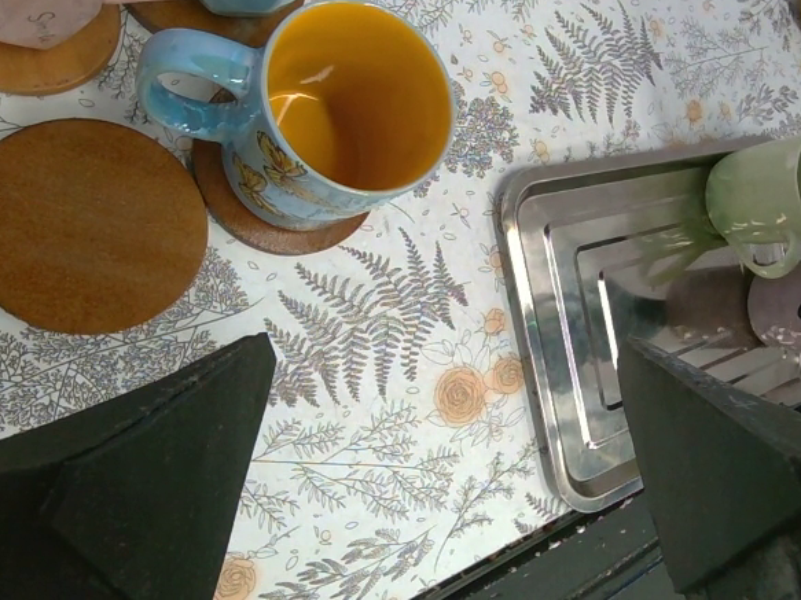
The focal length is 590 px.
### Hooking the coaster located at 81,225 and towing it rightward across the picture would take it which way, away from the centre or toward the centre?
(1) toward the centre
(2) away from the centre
1

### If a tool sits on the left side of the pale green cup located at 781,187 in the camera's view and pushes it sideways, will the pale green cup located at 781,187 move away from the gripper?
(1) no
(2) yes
2

